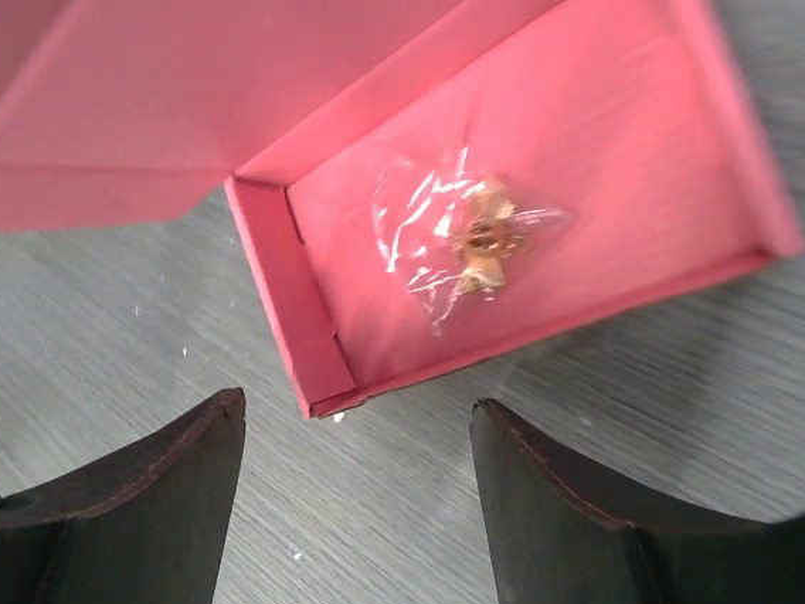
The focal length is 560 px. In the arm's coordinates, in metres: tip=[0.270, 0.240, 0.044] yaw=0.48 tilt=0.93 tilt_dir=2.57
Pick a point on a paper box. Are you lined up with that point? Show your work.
Paper box: pixel (614, 109)
Spot straight below the gripper: (406, 390)
Offset right in the picture ≈ 0.056 m
Offset up in the picture ≈ 0.077 m
Picture right, in the arm's axes = (cos(yaw), sin(yaw)) = (cos(0.48), sin(0.48)) = (0.887, 0.462)
Picture up, in the arm's axes = (-sin(yaw), cos(yaw)) = (-0.462, 0.887)
Move = offset right × picture right + offset up × picture up = 0.056 × (0.887, 0.462) + 0.077 × (-0.462, 0.887) = (0.014, 0.094) m
Target = tip + move = (0.270, 0.240) + (0.014, 0.094) = (0.284, 0.334) m
Length of the move = √(0.014² + 0.094²) = 0.095 m
Lined up (within 0.02 m)? 0.095 ≥ 0.02, so no
